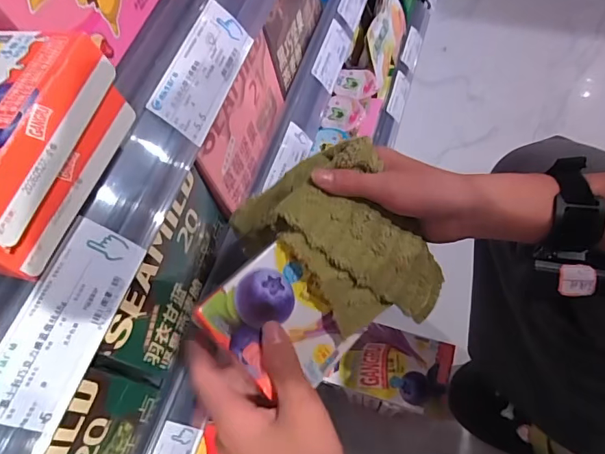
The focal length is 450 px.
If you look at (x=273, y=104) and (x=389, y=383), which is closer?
(x=273, y=104)

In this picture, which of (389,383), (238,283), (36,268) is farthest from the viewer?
(389,383)

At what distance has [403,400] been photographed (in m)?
0.550

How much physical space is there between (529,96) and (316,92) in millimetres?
699

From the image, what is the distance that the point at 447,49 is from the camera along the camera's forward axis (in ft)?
3.575

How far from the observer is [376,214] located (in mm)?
336

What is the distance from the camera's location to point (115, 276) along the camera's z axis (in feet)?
0.797

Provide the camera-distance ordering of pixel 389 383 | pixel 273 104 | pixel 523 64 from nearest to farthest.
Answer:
1. pixel 273 104
2. pixel 389 383
3. pixel 523 64

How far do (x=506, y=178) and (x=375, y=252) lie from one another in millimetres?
116

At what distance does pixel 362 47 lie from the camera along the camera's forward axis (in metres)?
0.760

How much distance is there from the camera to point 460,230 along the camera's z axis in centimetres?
34.4

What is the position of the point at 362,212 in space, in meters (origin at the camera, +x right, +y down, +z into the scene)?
(0.045, -0.011, 0.333)

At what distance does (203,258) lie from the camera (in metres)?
0.407

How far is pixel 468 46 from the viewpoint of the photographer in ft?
3.555

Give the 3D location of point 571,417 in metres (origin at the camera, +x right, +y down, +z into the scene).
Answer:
(0.327, 0.232, 0.521)

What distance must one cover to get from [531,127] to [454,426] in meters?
0.676

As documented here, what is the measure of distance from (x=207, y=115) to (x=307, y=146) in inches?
9.49

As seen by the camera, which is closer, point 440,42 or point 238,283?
point 238,283

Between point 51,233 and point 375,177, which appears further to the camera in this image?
point 375,177

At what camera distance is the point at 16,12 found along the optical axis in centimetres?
21.0

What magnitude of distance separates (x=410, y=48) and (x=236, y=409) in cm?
80.1

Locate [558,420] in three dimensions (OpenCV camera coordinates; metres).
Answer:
(0.322, 0.243, 0.541)

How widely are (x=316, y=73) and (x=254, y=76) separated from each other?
143mm
